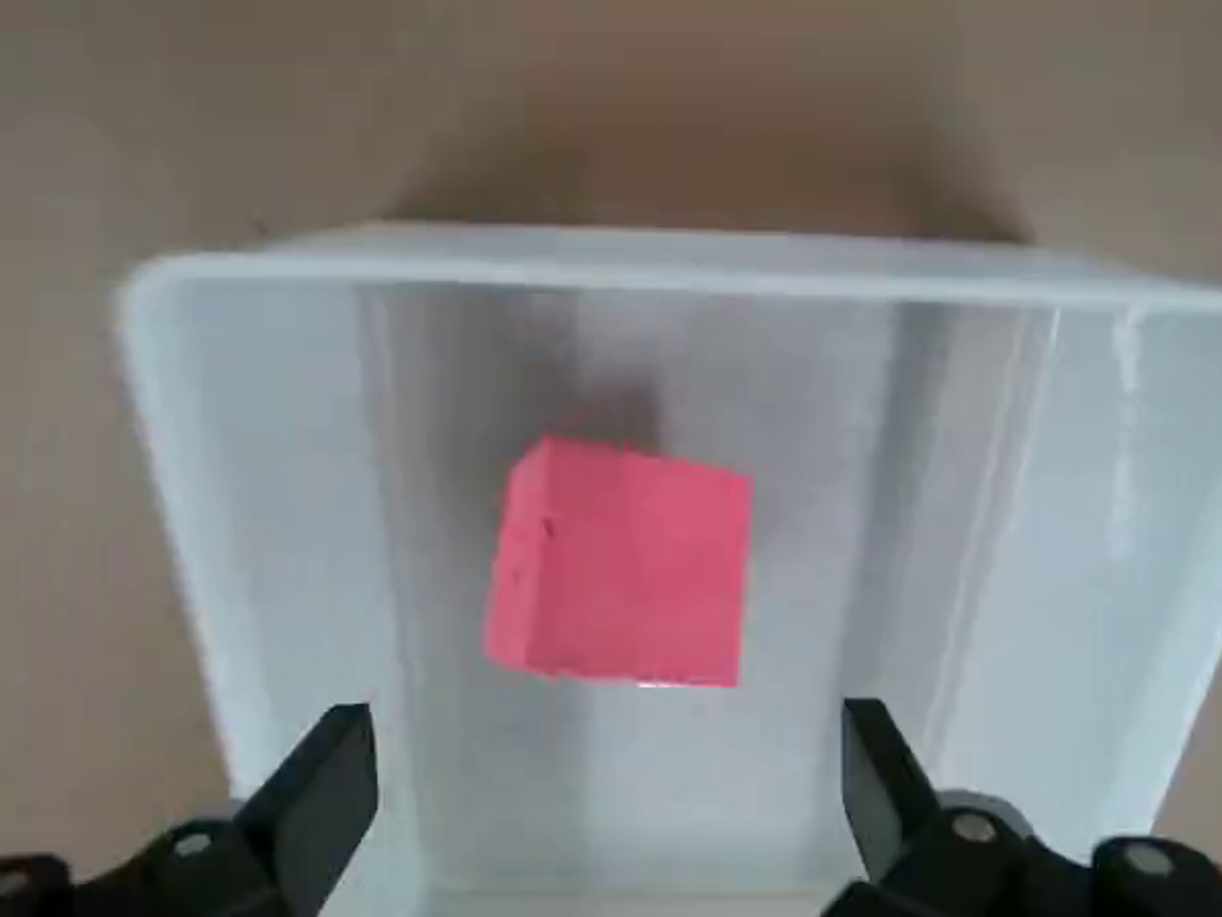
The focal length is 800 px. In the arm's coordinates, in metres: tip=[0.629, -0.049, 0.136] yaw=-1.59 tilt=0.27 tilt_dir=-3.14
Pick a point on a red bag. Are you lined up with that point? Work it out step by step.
Red bag: pixel (618, 567)
Going straight down, the gripper lands at: (627, 518)
Error right in the picture ≈ -0.003 m
Error up in the picture ≈ -0.011 m
Picture right, in the arm's axes = (cos(yaw), sin(yaw)) = (cos(-1.59), sin(-1.59)) = (-0.019, -1.000)
Picture up, in the arm's axes = (-sin(yaw), cos(yaw)) = (1.000, -0.019)
Move = error right × picture right + error up × picture up = -0.003 × (-0.019, -1.000) + (-0.011) × (1.000, -0.019) = (-0.011, 0.003) m
New position = tip + move = (0.629, -0.049) + (-0.011, 0.003) = (0.618, -0.046) m
Length of the move = √((-0.011)² + 0.003²) = 0.011 m
Lined up (within 0.02 m)? 0.011 < 0.02, so yes
